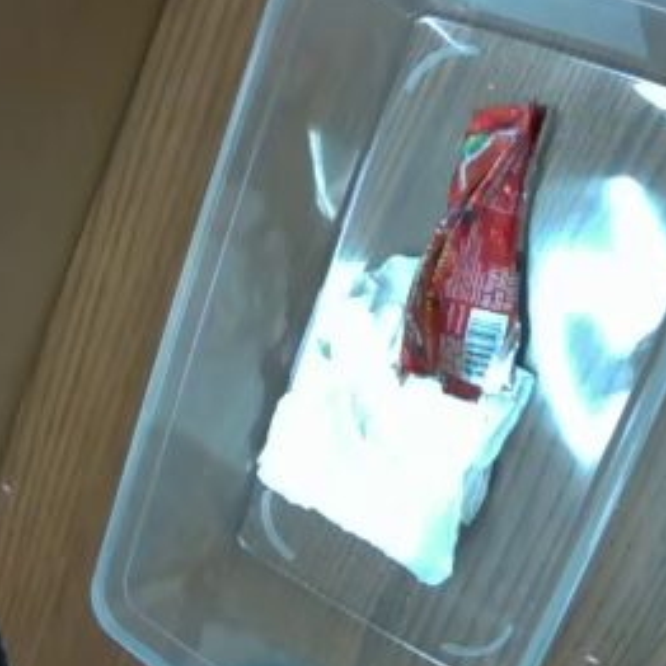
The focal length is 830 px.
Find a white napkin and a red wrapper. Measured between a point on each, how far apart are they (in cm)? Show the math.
White napkin: at (382, 448), depth ≈ 38.9 cm
Red wrapper: at (461, 336), depth ≈ 35.6 cm
Gap in the image plane ≈ 6.2 cm
Depth gap = 38.9 - 35.6 = 3.3 cm
Distance = √(gap in the image plane² + depth gap²) = √(6.2² + 3.3²) = 7.0 cm
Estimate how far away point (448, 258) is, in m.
0.35
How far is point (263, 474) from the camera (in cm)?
42.9
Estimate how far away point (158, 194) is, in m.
0.46
